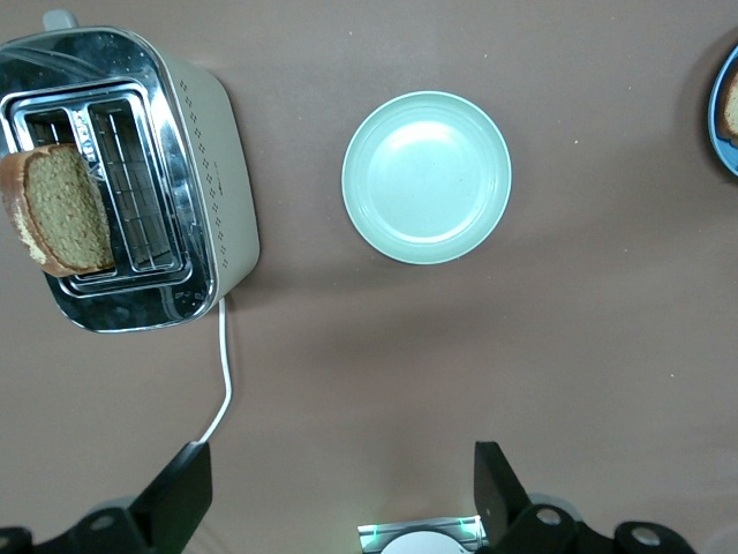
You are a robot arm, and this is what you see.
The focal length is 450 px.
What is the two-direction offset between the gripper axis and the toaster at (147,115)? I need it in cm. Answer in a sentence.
The sideways and vertical offset from the gripper's axis to the toaster at (147,115) is 17.1 centimeters to the left and 17.7 centimeters up.
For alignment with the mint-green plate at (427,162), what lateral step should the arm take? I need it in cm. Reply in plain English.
7.5 centimeters to the right to line up with the mint-green plate.
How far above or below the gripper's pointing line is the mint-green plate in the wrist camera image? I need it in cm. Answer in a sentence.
I'd say 17.2 centimeters up.
